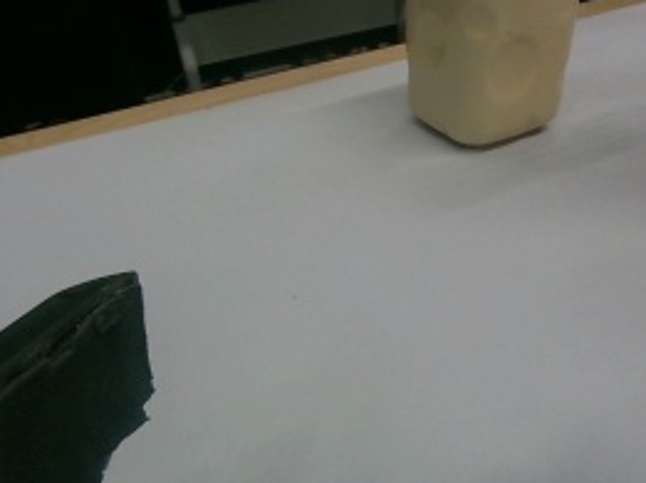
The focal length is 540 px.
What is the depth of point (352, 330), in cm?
23.1
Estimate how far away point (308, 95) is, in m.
0.44
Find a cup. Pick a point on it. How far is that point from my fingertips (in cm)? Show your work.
Where the fingertips would meet: at (407, 311), depth ≈ 11.4 cm
Cup: at (493, 53), depth ≈ 30.0 cm
Forward = object depth - fingertip depth = 30.0 - 11.4 = 18.6 cm
Right of the fingertips ≈ 6.4 cm
Down from the fingertips ≈ -13.2 cm
Distance = sqrt(forward^2 + right^2 + down^2) = sqrt(18.6^2 + 6.4^2 + (-13.2)^2) = 23.7 cm
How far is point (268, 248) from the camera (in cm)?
28.0
